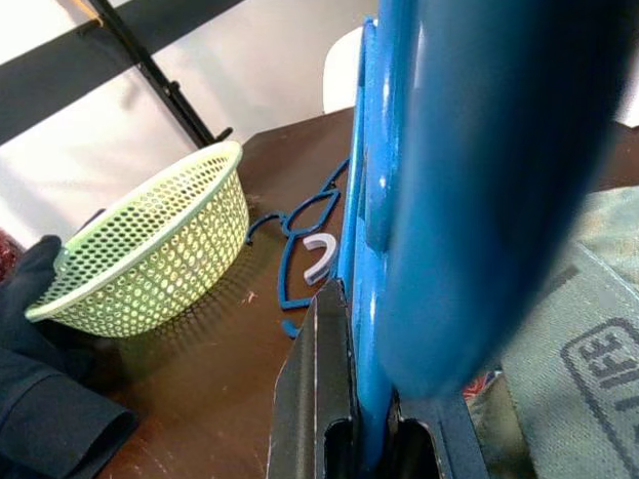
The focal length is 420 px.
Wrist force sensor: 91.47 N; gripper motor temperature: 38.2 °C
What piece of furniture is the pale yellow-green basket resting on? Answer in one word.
Table
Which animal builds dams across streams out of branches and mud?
Beavers build dams across streams out of branches and mud.
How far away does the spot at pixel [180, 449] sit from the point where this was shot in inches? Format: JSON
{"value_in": 10.4}
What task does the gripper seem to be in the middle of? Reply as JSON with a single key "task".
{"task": "holding and moving blue plastic hangers"}
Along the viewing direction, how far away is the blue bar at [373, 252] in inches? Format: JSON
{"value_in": 2.6}
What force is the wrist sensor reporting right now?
The wrist sensor is reporting a force of 91.47 N.
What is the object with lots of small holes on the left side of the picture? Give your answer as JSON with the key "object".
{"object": "plastic basket"}
